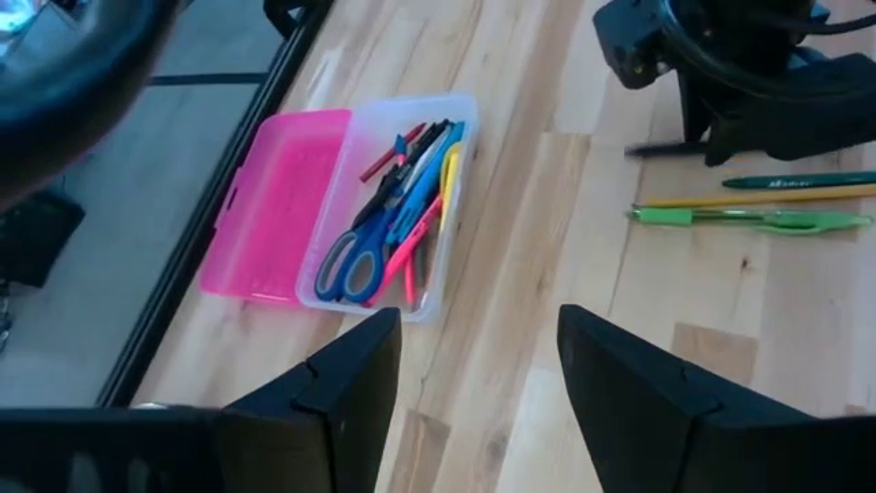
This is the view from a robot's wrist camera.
Q: Would the left arm have the shorter reach to the dark green pen at [780, 182], if arms stood at the photo's left and right edges?
1. yes
2. no
A: 2
Q: Would telling the robot to swing its gripper leftward in the camera frame send it away from it or toward it, with respect to the yellow pencil at [856, 191]?
1. toward it
2. away from it
A: 2
